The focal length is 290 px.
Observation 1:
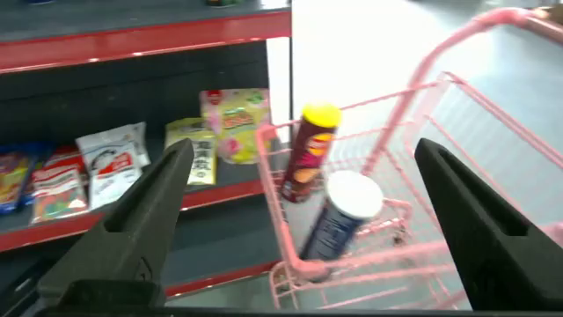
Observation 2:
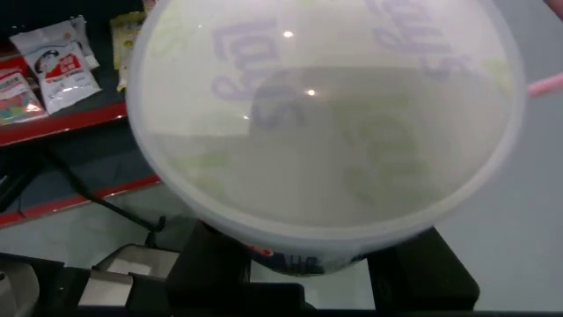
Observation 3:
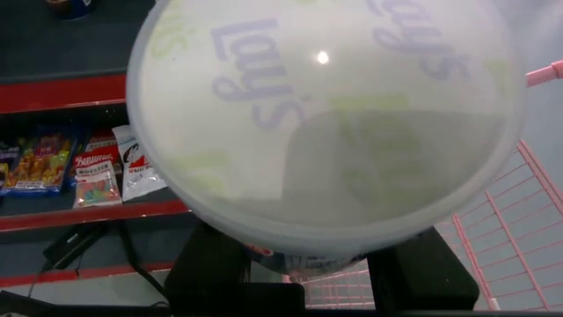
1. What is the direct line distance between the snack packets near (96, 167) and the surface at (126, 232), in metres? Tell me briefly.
0.456m
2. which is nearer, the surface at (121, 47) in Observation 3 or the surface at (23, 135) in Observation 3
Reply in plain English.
The surface at (121, 47) in Observation 3, by the look of it.
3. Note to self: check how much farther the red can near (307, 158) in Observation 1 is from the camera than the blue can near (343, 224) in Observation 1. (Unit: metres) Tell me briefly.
0.169m farther.
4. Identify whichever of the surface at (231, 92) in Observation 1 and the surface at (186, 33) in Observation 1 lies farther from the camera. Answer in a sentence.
The surface at (231, 92) in Observation 1 is farther.
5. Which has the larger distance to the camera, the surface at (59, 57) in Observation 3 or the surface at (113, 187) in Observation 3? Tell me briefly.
the surface at (113, 187) in Observation 3
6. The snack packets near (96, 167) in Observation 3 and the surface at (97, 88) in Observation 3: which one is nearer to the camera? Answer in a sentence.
The nearer one is the surface at (97, 88) in Observation 3.
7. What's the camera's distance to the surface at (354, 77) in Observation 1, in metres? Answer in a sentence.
It's roughly 2.129m from the lens.
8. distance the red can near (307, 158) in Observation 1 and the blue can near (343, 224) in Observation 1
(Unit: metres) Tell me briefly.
Around 0.187m, point to point.
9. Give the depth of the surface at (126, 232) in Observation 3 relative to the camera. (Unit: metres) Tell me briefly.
Roughly 1.143m from the viewpoint.
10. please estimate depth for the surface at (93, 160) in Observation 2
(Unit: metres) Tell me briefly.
About 1.117m.
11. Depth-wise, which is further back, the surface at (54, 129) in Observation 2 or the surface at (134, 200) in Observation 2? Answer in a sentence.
The surface at (134, 200) in Observation 2 is deeper.
